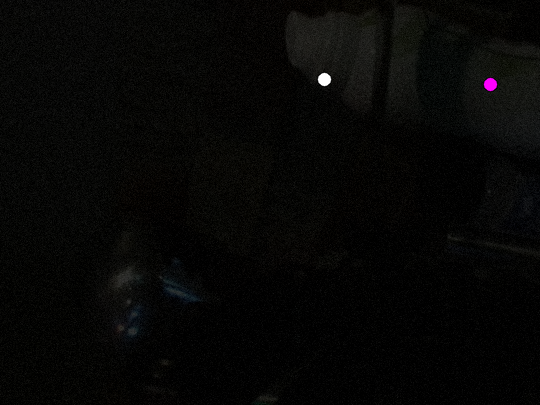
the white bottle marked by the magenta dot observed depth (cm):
17.3
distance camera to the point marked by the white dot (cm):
18.1
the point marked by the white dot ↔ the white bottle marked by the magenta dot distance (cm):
7.1
